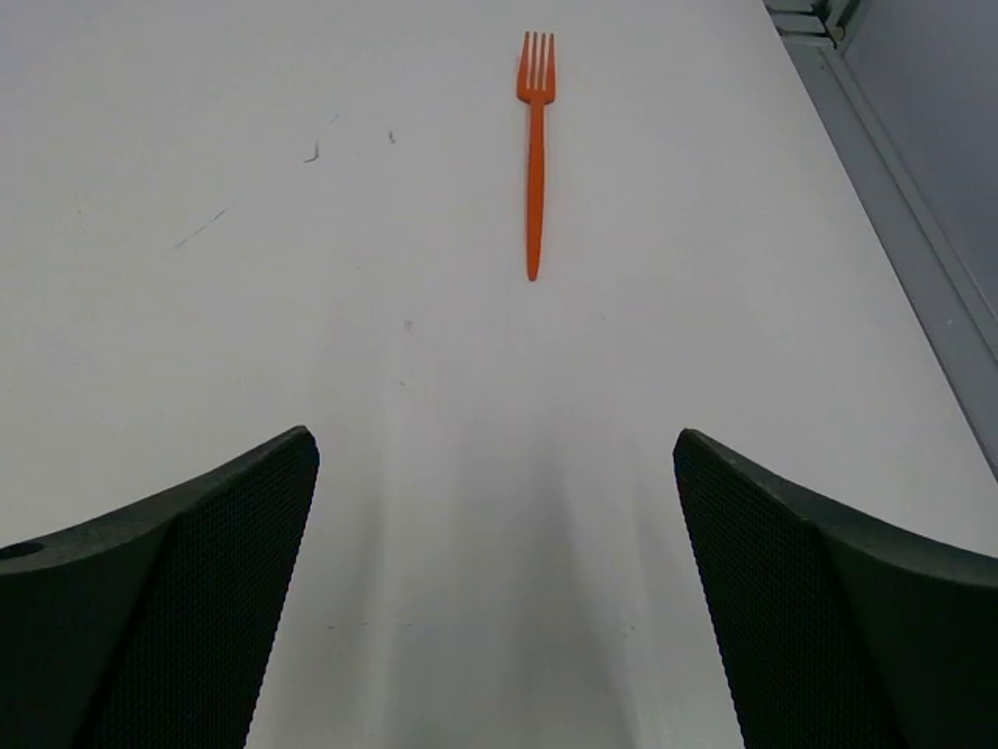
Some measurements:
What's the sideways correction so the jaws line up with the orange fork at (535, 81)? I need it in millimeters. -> 21 mm to the right
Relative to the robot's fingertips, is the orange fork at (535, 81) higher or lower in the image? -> Higher
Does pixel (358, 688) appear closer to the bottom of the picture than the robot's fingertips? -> Yes
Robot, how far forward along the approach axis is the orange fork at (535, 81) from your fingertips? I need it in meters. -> Roughly 0.276 m
